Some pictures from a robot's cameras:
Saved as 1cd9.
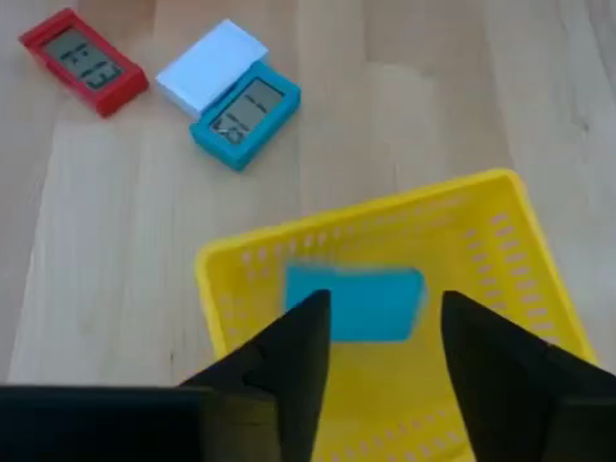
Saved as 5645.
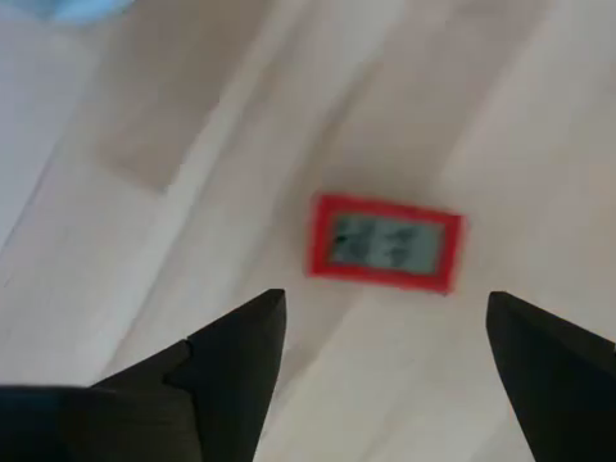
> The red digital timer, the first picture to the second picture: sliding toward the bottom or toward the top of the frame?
toward the bottom
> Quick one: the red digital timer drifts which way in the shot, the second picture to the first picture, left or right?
left
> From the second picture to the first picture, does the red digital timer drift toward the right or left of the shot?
left
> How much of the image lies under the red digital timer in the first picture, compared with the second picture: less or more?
more
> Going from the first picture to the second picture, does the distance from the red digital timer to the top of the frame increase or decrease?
increase
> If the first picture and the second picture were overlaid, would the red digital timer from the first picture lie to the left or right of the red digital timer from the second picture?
left
